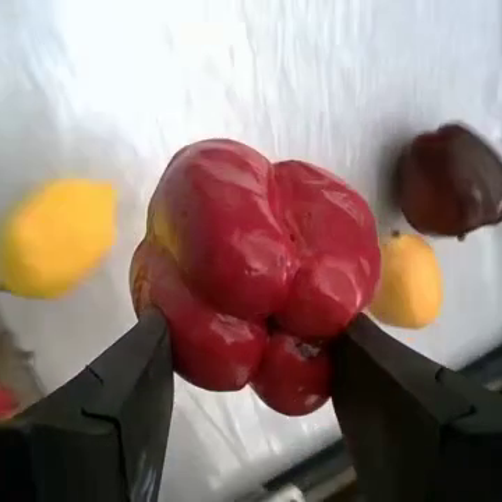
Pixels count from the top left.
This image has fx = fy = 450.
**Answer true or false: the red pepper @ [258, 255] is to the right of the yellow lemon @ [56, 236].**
true

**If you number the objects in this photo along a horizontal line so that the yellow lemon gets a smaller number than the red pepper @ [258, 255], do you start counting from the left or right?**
left

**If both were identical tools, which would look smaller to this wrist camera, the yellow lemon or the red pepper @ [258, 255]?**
the yellow lemon

